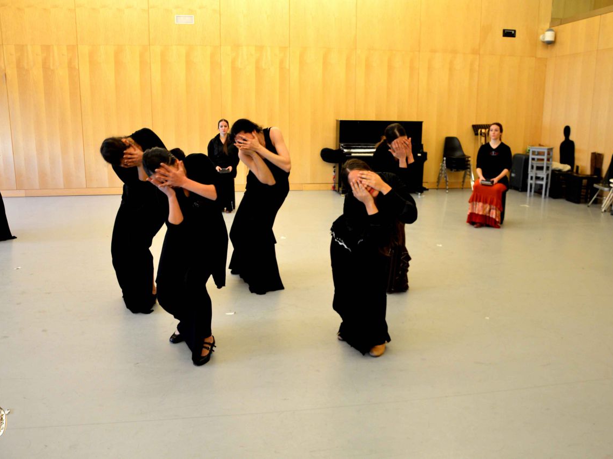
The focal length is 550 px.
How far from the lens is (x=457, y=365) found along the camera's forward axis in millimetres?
3347

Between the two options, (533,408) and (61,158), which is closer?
(533,408)

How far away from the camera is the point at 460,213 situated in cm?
827

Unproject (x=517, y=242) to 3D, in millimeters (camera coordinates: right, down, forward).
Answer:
(2450, 151, 6463)

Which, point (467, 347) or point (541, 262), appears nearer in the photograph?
point (467, 347)

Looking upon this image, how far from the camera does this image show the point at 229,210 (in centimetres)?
841

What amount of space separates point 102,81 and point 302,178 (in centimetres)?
399

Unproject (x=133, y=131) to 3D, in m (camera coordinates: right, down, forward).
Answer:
(-3.09, -1.75, 9.83)

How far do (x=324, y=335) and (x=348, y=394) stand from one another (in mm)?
787

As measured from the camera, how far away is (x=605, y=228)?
7.28m

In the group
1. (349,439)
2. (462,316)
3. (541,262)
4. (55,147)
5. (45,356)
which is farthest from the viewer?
(55,147)

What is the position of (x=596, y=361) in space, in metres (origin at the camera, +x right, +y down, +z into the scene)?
(1.77, 0.81, 3.40)

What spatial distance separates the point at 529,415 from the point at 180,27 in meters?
8.85

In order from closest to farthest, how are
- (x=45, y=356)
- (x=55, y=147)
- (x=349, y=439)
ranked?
(x=349, y=439) < (x=45, y=356) < (x=55, y=147)

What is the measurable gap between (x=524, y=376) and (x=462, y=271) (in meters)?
2.13

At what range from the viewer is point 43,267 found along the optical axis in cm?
535

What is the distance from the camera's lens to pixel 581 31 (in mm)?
10052

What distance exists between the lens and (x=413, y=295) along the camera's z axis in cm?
461

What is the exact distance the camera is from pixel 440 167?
431 inches

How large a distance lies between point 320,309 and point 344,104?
688 centimetres

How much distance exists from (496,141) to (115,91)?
21.4ft

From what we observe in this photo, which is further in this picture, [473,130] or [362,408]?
[473,130]

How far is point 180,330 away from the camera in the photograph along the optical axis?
351cm
